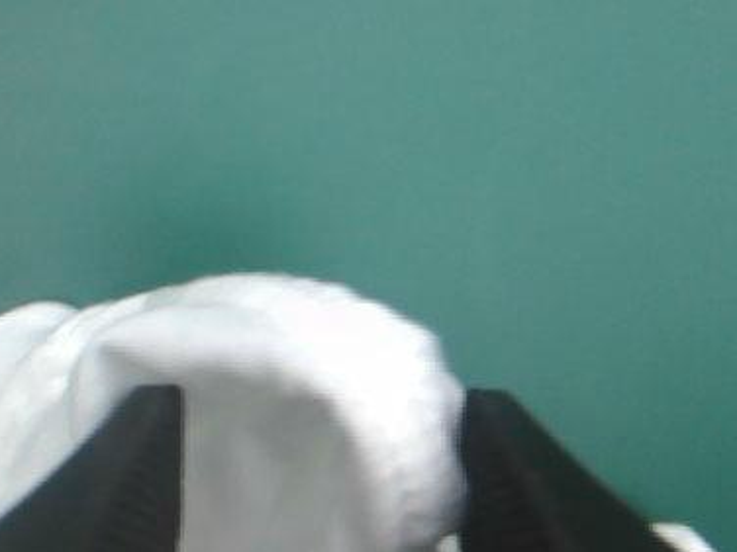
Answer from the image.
What is the depth value of the point at <457, 551>?
(a) 128 mm
(b) 273 mm
-> a
Identify the one closer to the camera: the point at <365, 130> or the point at <398, 462>.
(a) the point at <398, 462>
(b) the point at <365, 130>
-> a
Please report the distance between the lens and the point at <538, 337>.
(a) 117 mm
(b) 201 mm
-> b
How much distance separates the camera from the point at <685, 468>?
(a) 206 mm
(b) 111 mm
(c) 60 mm
-> a
Are the camera and the point at <669, 286> separated by more than 83 mm?
(a) Yes
(b) No
-> a
What's the depth to the point at <714, 28>?
(a) 206 mm
(b) 417 mm
-> a
